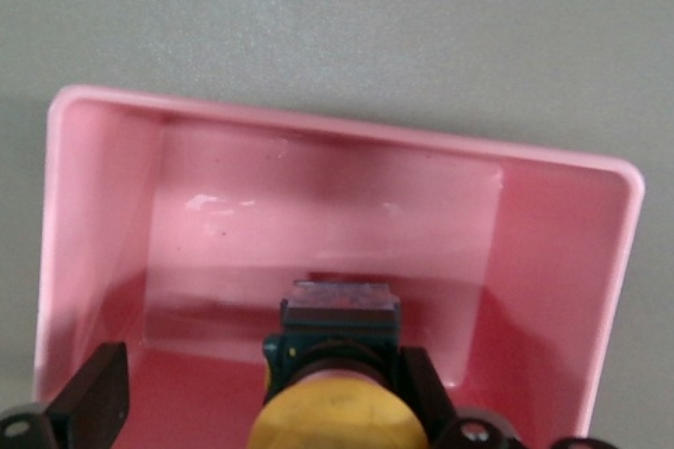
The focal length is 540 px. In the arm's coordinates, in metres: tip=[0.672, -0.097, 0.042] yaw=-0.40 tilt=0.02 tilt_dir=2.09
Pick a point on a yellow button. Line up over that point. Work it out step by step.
Yellow button: pixel (334, 439)
Spot straight below the gripper: (267, 367)
Offset right in the image ≈ 0.018 m
Offset up in the image ≈ 0.006 m, after correcting for the viewing angle (in raw pixels, the point is below the landing spot)
Image right, in the arm's axes = (cos(yaw), sin(yaw)) = (cos(-0.40), sin(-0.40)) = (0.921, -0.389)
Image up, in the arm's axes = (-sin(yaw), cos(yaw)) = (0.389, 0.921)
Move = offset right × image right + offset up × image up = 0.018 × (0.921, -0.389) + 0.006 × (0.389, 0.921) = (0.019, -0.001) m
Target = tip + move = (0.672, -0.097) + (0.019, -0.001) = (0.691, -0.098) m
Distance to move = √(0.019² + (-0.001)²) = 0.019 m
Lined up before moving (within 0.02 m)? 0.019 < 0.02, so yes
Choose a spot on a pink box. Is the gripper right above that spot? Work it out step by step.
Pink box: pixel (189, 209)
Spot straight below the gripper: (267, 367)
Offset right in the image ≈ -0.031 m
Offset up in the image ≈ 0.041 m
Image right, in the arm's axes = (cos(yaw), sin(yaw)) = (cos(-0.40), sin(-0.40)) = (0.921, -0.389)
Image up, in the arm's axes = (-sin(yaw), cos(yaw)) = (0.389, 0.921)
Move = offset right × image right + offset up × image up = -0.031 × (0.921, -0.389) + 0.041 × (0.389, 0.921) = (-0.013, 0.050) m
Target = tip + move = (0.672, -0.097) + (-0.013, 0.050) = (0.659, -0.047) m
Distance to move = √((-0.013)² + 0.050²) = 0.052 m
Lined up (within 0.02 m)? 0.052 ≥ 0.02, so no
